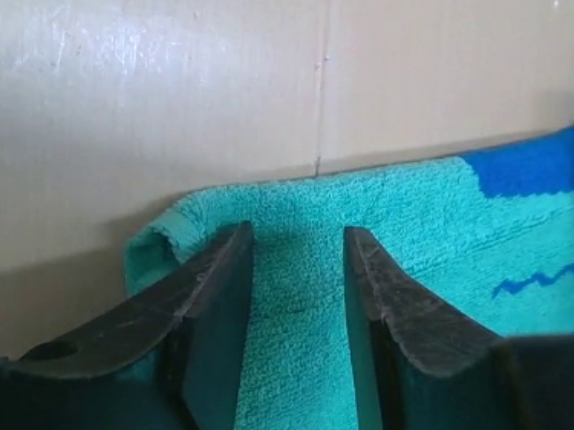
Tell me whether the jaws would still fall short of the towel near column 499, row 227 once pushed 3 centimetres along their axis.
yes
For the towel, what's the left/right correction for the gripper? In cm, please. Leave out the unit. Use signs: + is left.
-7.3
